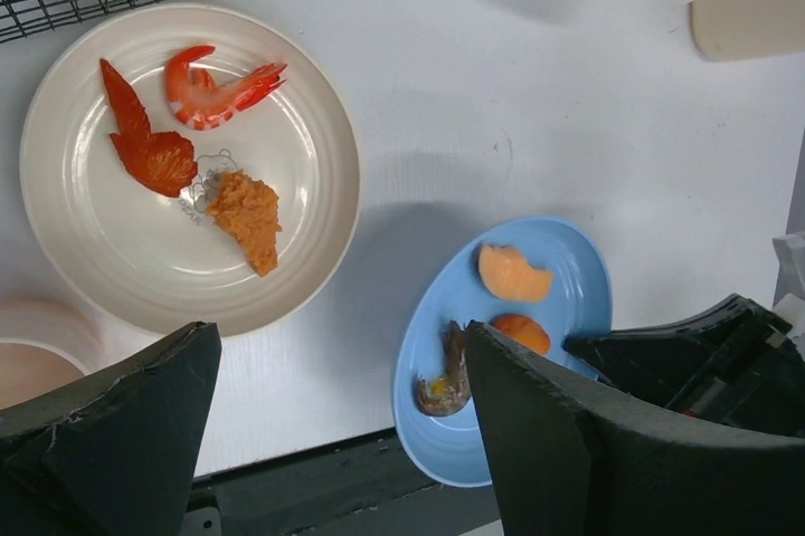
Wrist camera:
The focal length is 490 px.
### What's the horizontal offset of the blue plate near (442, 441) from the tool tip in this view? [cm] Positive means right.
6.6

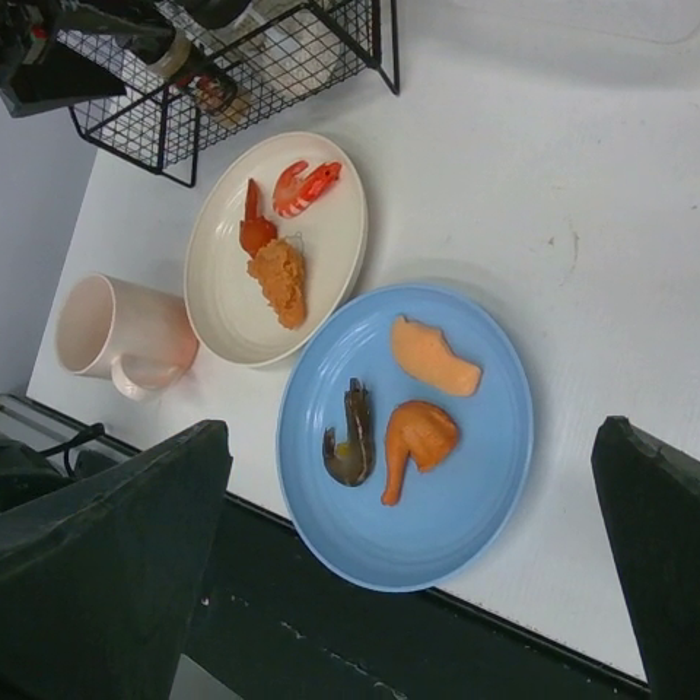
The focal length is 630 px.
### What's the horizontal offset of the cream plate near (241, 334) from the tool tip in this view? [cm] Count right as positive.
-14.8

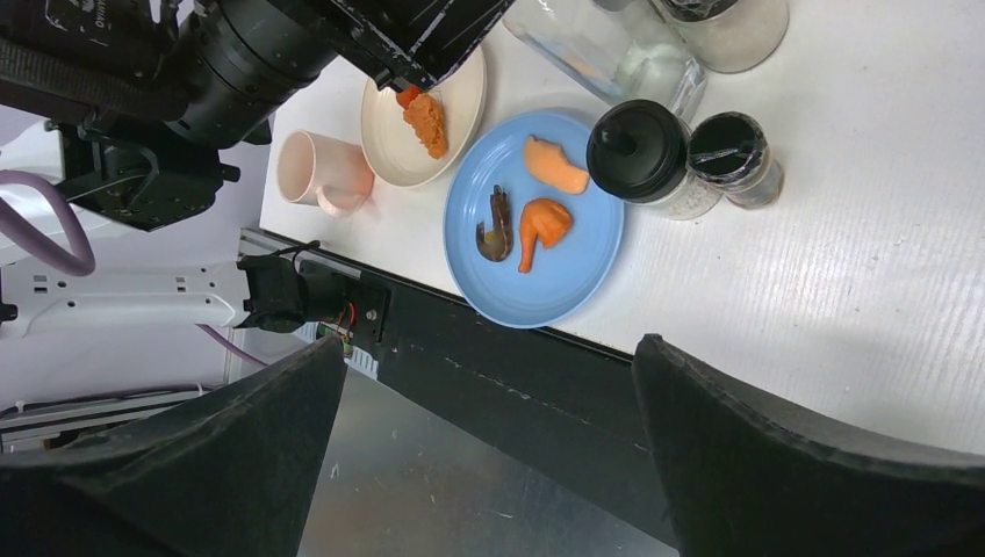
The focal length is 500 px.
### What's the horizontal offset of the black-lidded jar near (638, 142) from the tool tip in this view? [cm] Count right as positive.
9.0

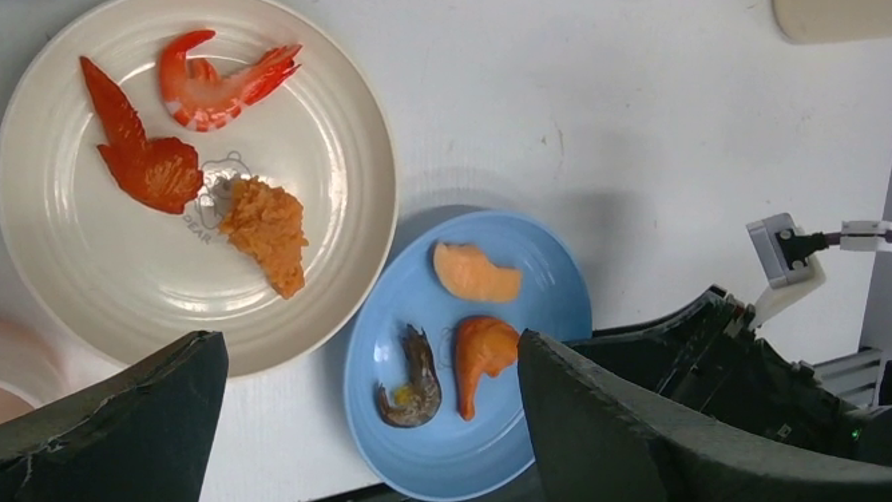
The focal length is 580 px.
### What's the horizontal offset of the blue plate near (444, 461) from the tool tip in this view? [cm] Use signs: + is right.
4.9

